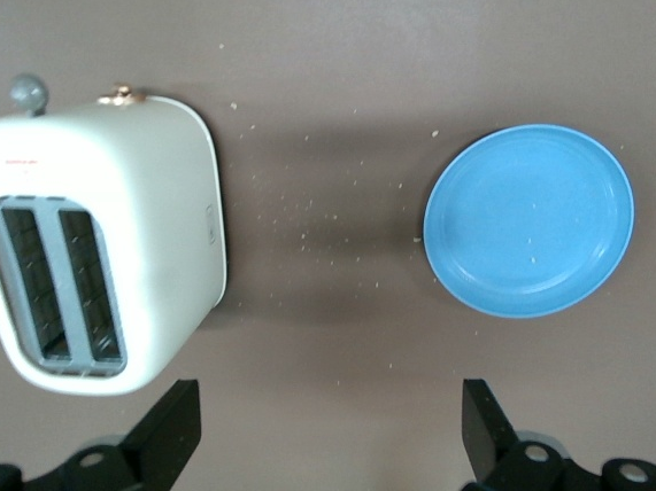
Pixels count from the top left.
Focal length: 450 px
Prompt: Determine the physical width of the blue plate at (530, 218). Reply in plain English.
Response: It measures about 19.8 cm.

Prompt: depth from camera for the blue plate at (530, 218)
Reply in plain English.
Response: Somewhere near 44.4 cm.

